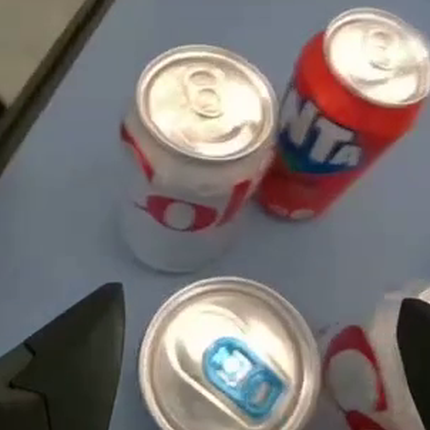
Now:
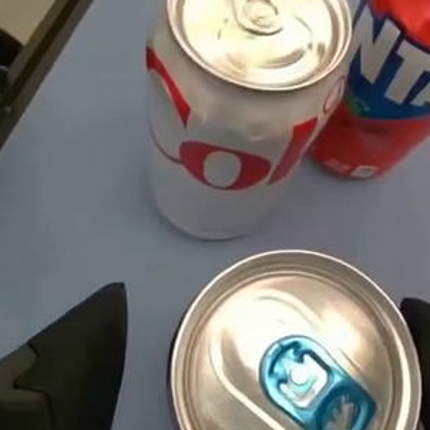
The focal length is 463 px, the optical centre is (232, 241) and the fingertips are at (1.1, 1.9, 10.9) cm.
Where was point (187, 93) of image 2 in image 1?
[152, 160]
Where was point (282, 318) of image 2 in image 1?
[219, 325]
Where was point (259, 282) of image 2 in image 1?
[204, 300]
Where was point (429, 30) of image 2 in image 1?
[338, 110]
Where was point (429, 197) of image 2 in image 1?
[355, 234]
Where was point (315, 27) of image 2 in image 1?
[248, 112]
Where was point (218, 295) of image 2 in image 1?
[173, 310]
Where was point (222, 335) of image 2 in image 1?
[176, 337]
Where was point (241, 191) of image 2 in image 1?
[195, 232]
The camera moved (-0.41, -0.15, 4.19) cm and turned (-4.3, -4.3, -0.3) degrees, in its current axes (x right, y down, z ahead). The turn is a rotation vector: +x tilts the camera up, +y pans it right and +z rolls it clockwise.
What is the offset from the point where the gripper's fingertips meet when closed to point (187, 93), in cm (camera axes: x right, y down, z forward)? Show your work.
Match in image 1: (152, 160)
Lens distortion: small
Without the rotation = (152, 160) rotated by (4.3, 4.3, 0.3) degrees = (187, 124)
Parallax in y = 124 - 93 = 31 px
Pixels from centre = 124 - 241 = -117 px
Depth = (focal length × move down - pixels from centre × move ahead) / parallax = (463 × (-0.15) - (-117) × 4.19) / 31 = (-69.45 - (-490.23)) / 31 = 420.78 / 31 = 13.6 cm
Right of the camera = (x - centre x) × depth / focal length = (187 - 232) × 13.6 / 463 = -1.3 cm
Down from the camera = (y - centre y) × depth / focal length = (93 - 241) × 13.6 / 463 = -4.3 cm
From the fingertips = (right, down, depth) - fingertips = (-1.3, -4.3, 13.6) - (1.1, 1.9, 10.9) = (-2.4, -6.2, 2.7) cm
If I closed now, would that point be between the fingertips? no
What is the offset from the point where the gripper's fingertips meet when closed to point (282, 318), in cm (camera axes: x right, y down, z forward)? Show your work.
Match in image 1: (219, 325)
Lens distortion: small
Without the rotation = (219, 325) rotated by (4.3, 4.3, 0.3) degrees = (253, 290)
Parallax in x = 253 - 282 = -29 px
Pixels from centre = 253 - 232 = 21 px
Depth = (focal length × move right - pixels from centre × move ahead) / parallax = (463 × (-0.41) - 21 × 4.19) / (-29) = (-189.83 - 87.99) / (-29) = -277.82 / (-29) = 9.6 cm
Right of the camera = (x - centre x) × depth / focal length = (282 - 232) × 9.6 / 463 = 1.0 cm
Down from the camera = (y - centre y) × depth / focal length = (318 - 241) × 9.6 / 463 = 1.6 cm
From the fingertips = (right, down, depth) - fingertips = (1.0, 1.6, 9.6) - (1.1, 1.9, 10.9) = (-0.1, -0.3, -1.3) cm
If I closed now, would that point be between the fingertips? yes
